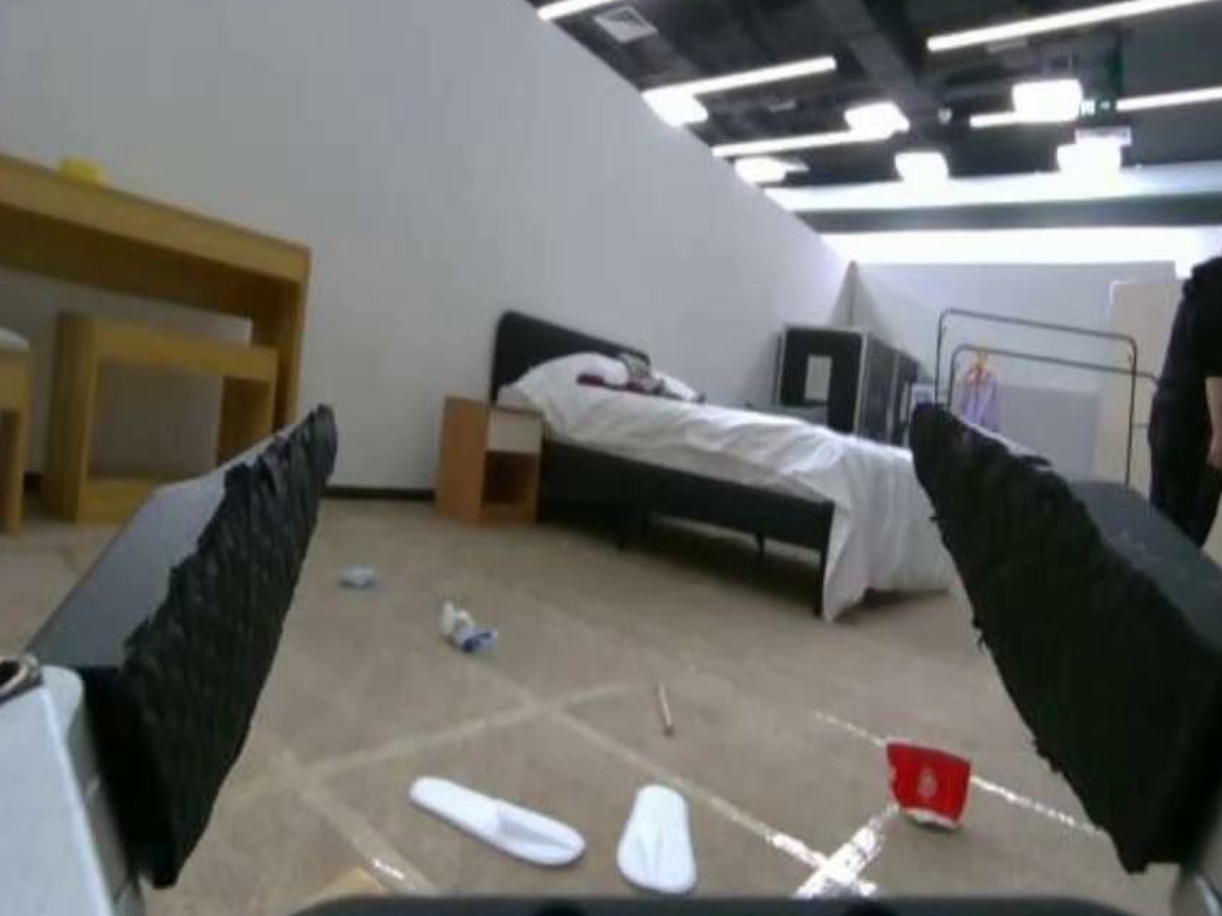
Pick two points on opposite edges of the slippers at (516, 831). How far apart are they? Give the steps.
Physical span ≈ 26.0 cm
Opposite edges: (409, 793), (582, 855)
Span in the image = sqrt((582 - 409)^2 + (855 - 793)^2) = 184 px
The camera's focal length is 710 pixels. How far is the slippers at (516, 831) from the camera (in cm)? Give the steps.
Distance = focal length * physical span / span in the image = 710 * 26.0 / 184 = 100.3 cm
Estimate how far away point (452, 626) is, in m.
1.671
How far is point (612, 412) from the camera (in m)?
3.301
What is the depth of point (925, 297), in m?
6.929
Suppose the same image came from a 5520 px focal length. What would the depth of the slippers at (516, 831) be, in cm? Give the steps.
Distance = focal length * physical span / span in the image = 5520 * 26.0 / 184 = 780.0 cm
